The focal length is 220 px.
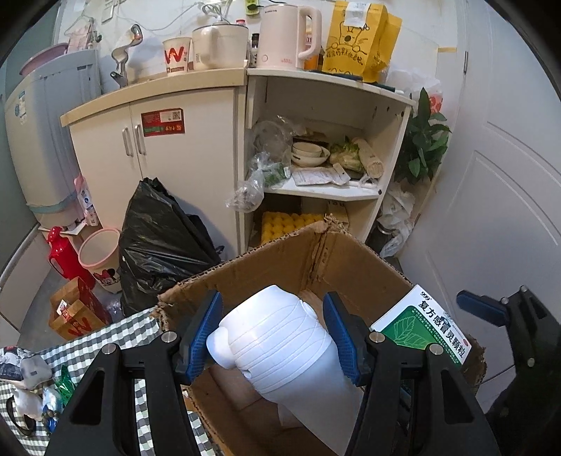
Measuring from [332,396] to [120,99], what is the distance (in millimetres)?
758

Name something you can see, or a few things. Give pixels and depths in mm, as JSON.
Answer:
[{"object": "checked tablecloth", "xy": [116, 337], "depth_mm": 218}]

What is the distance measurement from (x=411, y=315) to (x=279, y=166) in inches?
23.78

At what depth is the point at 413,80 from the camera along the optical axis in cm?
50.3

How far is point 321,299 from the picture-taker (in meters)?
0.338

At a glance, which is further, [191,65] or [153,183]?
[153,183]

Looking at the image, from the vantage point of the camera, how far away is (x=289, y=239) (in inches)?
9.31

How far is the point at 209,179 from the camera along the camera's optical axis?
625 millimetres

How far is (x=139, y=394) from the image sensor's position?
173mm

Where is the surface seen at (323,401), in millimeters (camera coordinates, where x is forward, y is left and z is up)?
(72, -22, -69)

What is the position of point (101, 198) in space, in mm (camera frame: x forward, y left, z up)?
(682, 712, 176)

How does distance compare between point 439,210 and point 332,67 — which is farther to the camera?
point 439,210

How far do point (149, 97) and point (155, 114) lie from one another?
59 mm

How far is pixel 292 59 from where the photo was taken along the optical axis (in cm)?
44.6

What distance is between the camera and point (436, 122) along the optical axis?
0.529 meters

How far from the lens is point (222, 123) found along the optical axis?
503mm

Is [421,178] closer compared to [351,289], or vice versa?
[351,289]

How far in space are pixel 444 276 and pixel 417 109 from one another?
673 millimetres
